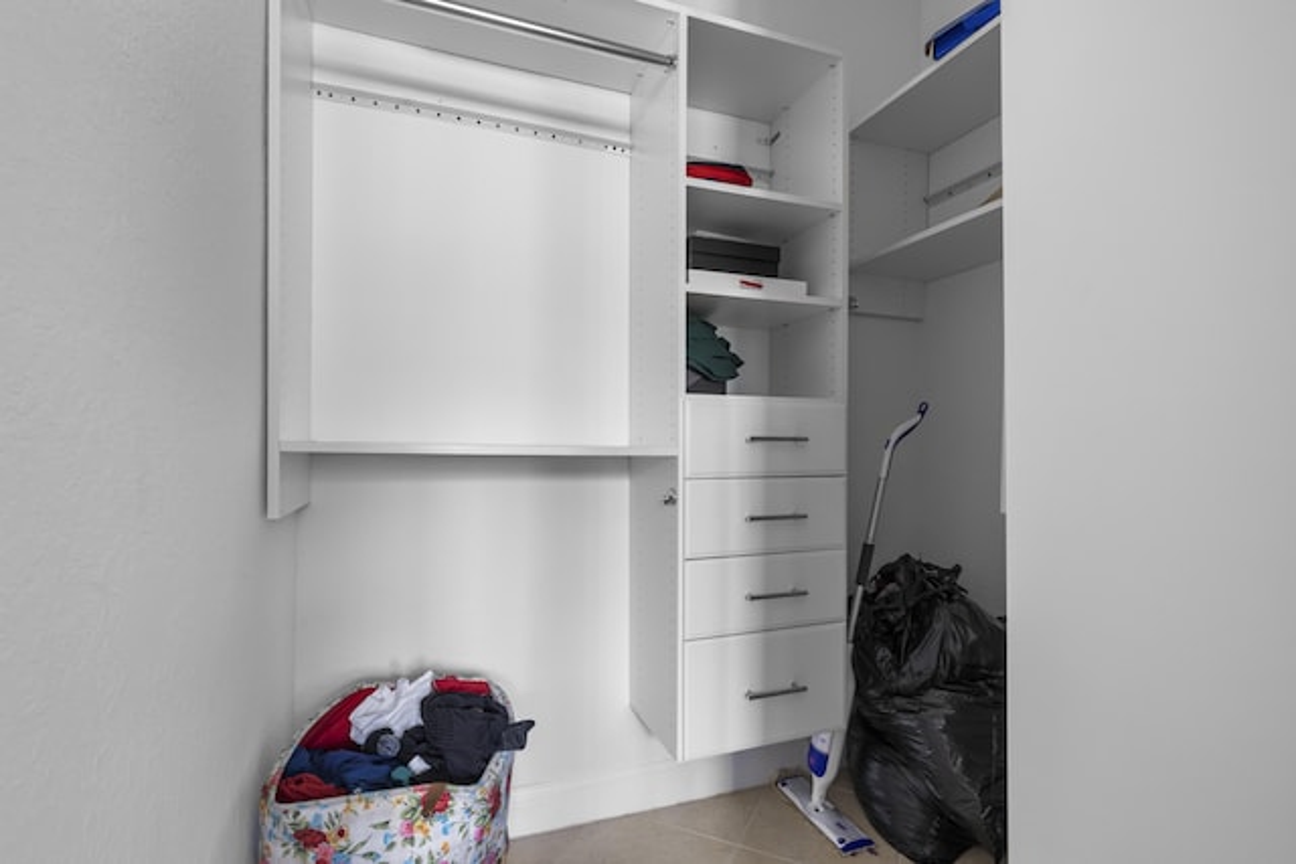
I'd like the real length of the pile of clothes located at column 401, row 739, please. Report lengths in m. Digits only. 0.52
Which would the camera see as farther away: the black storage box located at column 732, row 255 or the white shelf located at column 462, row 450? black storage box
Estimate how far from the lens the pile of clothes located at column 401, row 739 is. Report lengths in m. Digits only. 1.36
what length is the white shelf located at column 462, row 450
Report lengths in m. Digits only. 0.78
